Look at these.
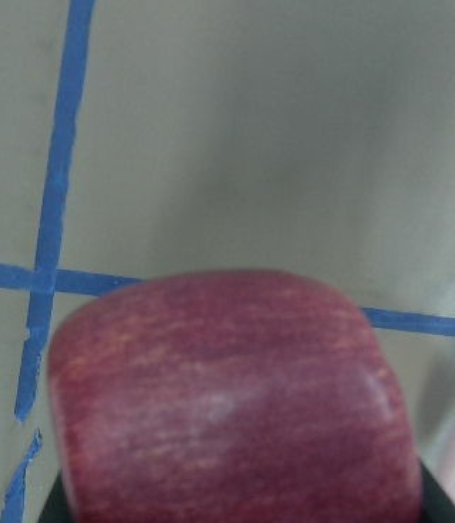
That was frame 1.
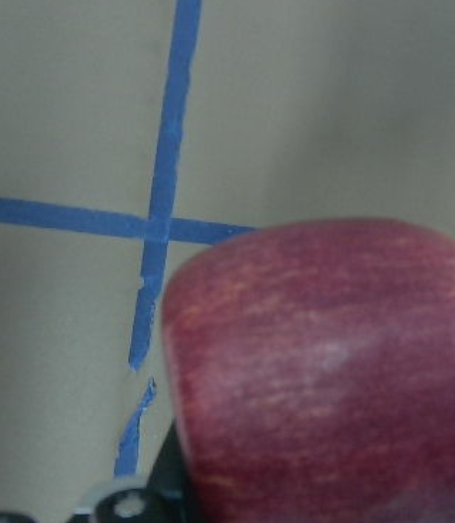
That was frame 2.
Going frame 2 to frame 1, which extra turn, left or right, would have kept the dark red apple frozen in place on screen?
left
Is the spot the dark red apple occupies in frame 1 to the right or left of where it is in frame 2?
left
